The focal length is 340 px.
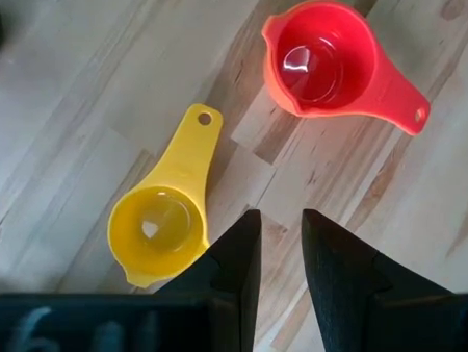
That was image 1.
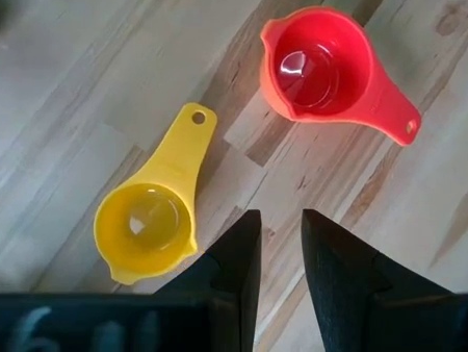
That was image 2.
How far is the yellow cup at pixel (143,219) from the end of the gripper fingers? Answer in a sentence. The distance separating the yellow cup at pixel (143,219) from the fingertips is 20.0 cm.
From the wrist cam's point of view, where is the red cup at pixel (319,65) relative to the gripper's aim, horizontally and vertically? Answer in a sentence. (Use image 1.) For a straight-on approach to the red cup at pixel (319,65), shift the end effector 4.4 cm to the right and 3.9 cm up.
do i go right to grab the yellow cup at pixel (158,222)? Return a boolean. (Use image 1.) false
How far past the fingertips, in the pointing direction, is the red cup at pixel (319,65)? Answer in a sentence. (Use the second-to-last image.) Along the tool axis, the red cup at pixel (319,65) sits beyond the tool tip by 19.7 cm.
